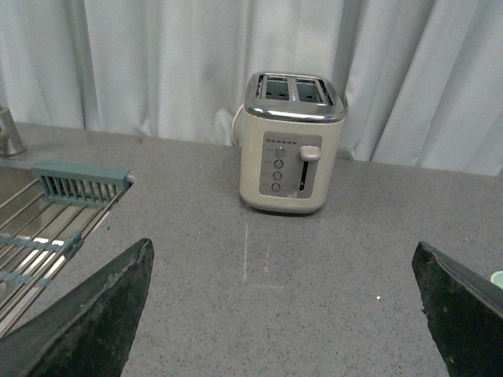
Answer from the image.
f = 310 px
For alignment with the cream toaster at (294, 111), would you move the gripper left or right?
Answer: Right, as far as I can tell.
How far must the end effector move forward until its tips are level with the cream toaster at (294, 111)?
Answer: 35.7 cm ahead.
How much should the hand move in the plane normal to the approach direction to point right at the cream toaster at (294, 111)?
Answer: It's 5.2 cm right and 5.1 cm down in the gripper's frame.
